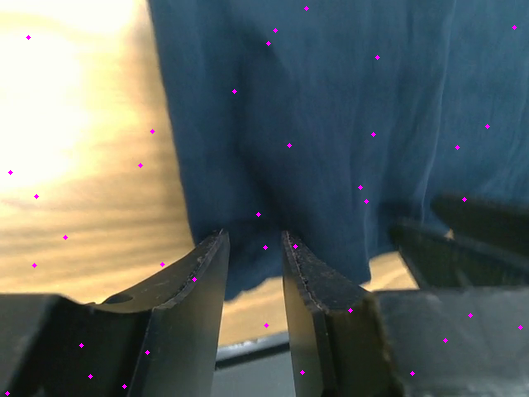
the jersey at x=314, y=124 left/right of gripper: Right.
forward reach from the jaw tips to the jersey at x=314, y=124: 1.8 inches.
